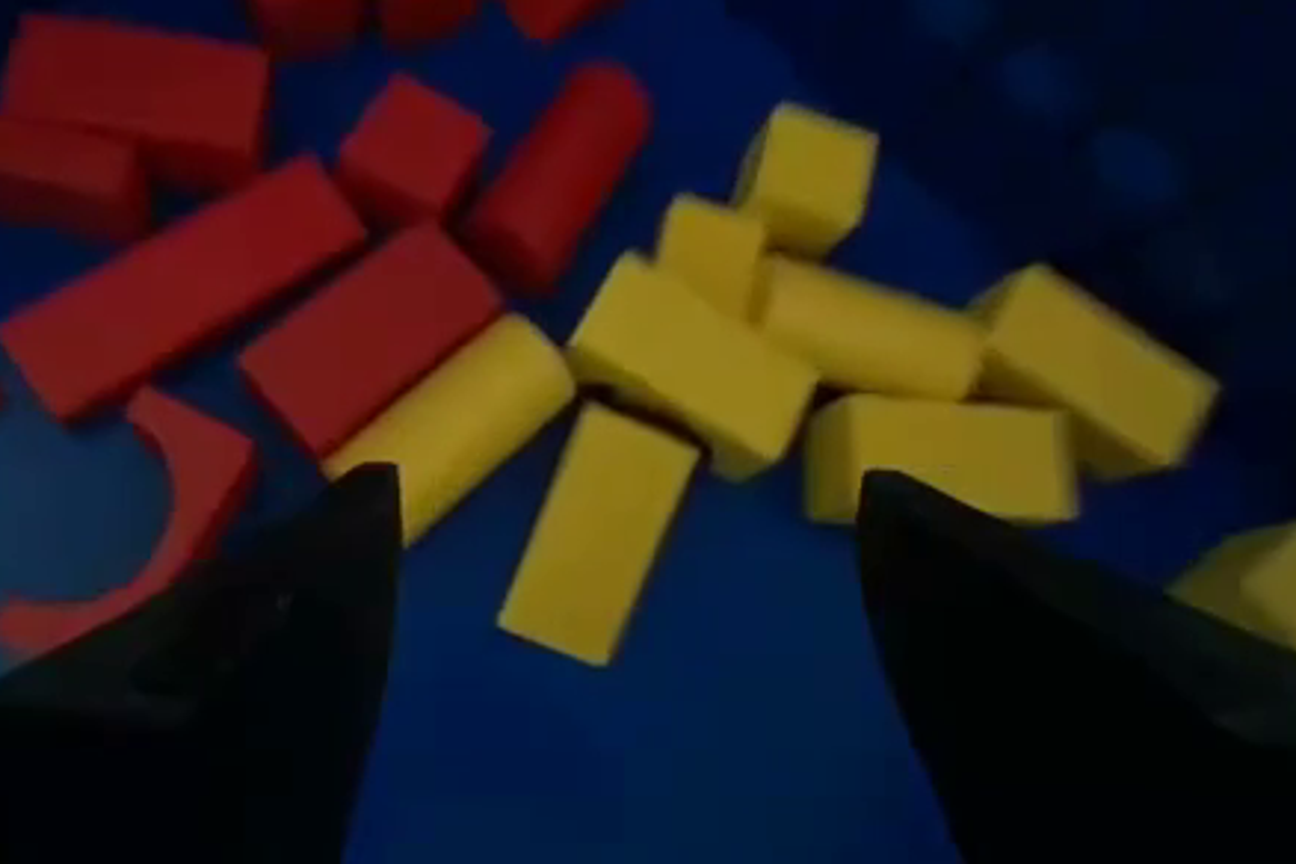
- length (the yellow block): 6 cm.
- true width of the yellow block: 3 cm.
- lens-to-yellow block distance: 24 cm.
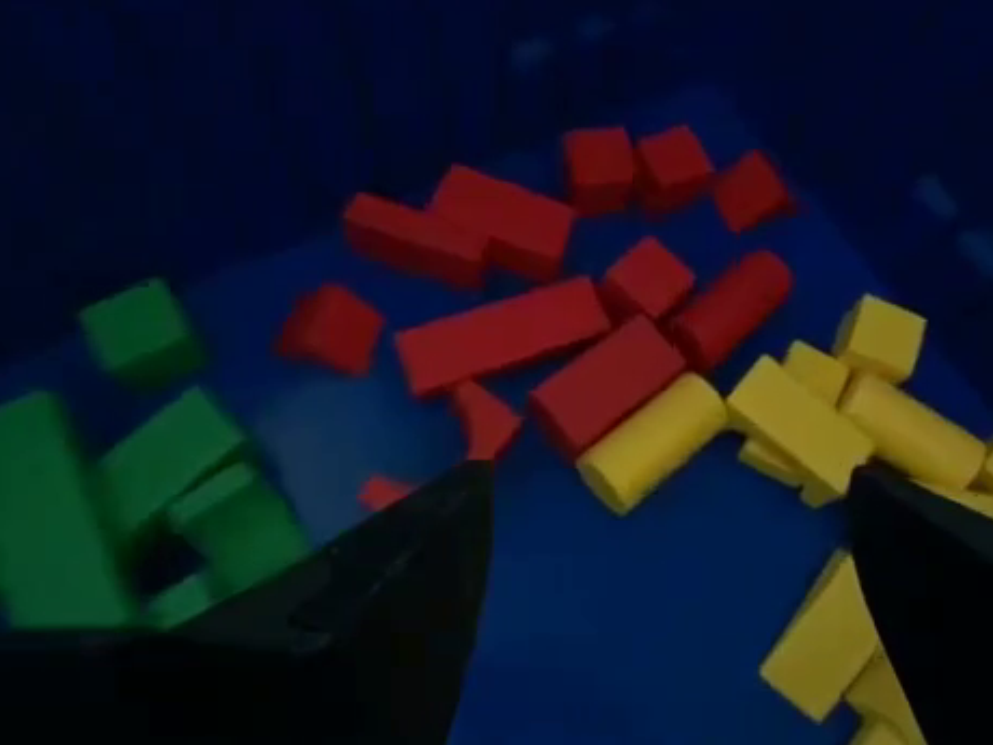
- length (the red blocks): 9 cm.
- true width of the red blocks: 3 cm.
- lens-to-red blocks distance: 30 cm.
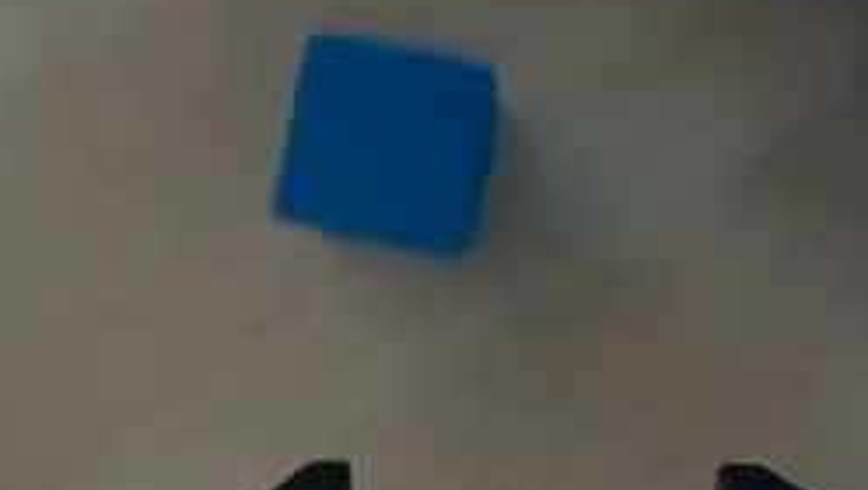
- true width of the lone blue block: 3 cm.
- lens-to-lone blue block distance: 16 cm.
